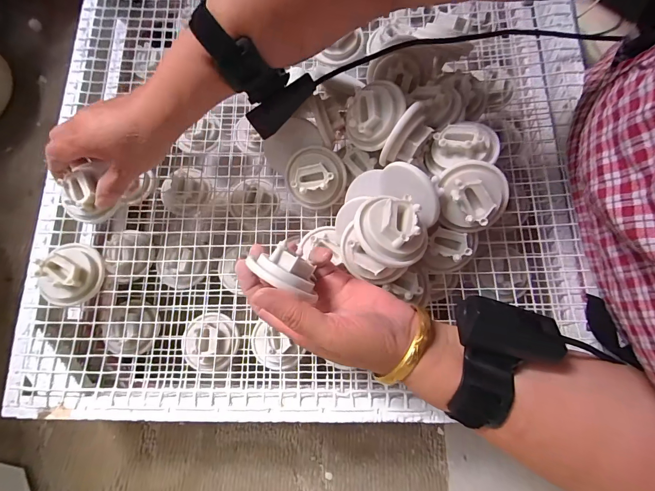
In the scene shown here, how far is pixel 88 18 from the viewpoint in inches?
17.19

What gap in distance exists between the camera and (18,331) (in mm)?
343

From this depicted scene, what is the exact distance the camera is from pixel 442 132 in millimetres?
313

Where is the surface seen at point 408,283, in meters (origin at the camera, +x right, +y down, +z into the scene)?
(0.077, 0.036, 0.321)

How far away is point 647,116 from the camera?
0.574ft

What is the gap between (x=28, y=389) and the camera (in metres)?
0.33

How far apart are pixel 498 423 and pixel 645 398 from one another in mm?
96

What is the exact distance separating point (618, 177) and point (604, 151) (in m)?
0.02

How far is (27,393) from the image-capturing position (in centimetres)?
32.9

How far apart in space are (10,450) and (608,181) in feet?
2.28

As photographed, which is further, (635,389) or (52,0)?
(52,0)

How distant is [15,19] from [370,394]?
0.83 m

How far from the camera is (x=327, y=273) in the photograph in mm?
298

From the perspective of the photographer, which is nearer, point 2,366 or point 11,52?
point 2,366

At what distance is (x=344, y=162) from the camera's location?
35.9cm

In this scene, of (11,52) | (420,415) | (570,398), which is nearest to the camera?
(570,398)

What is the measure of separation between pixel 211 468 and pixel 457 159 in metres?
0.46

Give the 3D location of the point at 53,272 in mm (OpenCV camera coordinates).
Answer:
(-270, 27, 333)

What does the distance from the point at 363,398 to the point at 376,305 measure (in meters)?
0.10

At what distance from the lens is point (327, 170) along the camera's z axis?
0.34 metres

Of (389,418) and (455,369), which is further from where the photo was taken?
(389,418)

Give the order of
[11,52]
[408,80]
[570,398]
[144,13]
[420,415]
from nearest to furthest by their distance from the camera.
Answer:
[570,398], [420,415], [408,80], [144,13], [11,52]

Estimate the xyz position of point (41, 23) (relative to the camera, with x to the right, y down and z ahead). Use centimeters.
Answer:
(-50.3, -39.0, 59.5)
